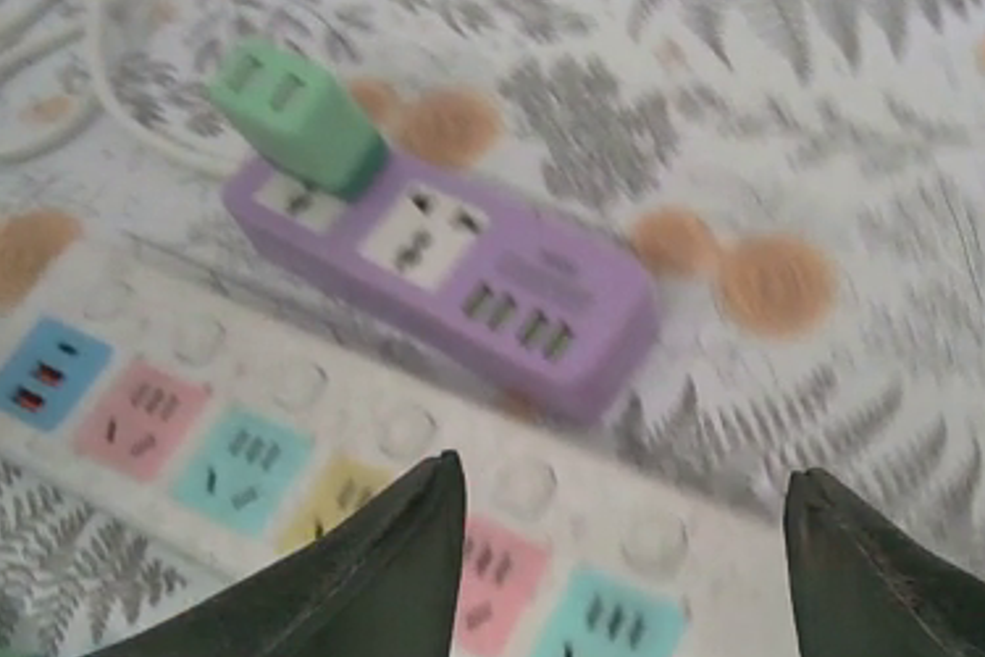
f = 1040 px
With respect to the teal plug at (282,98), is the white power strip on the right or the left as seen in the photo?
right

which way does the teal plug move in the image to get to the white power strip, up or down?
down

